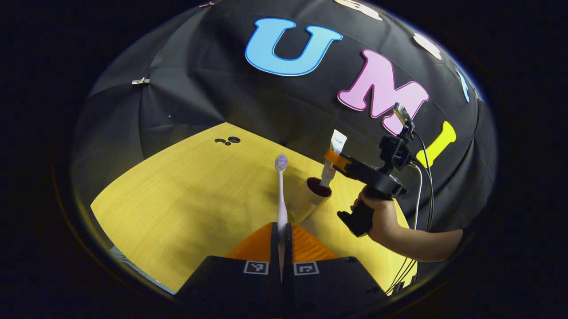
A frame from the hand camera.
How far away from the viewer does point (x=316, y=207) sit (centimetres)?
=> 29.7 centimetres
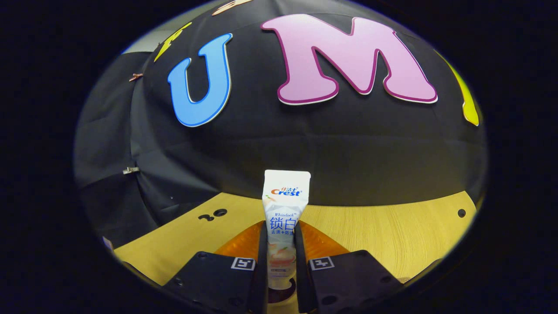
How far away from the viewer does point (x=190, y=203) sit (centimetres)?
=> 61.3 centimetres
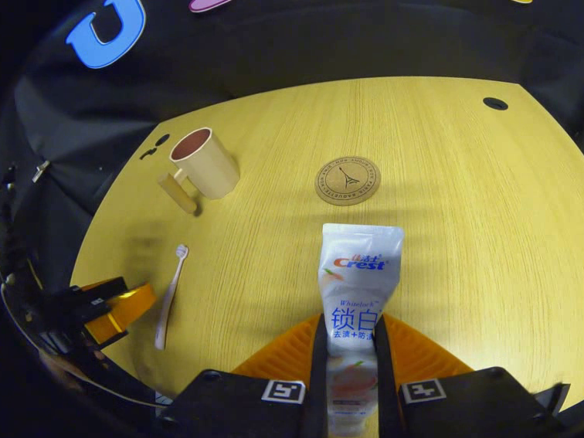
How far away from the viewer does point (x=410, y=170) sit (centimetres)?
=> 30.6 centimetres
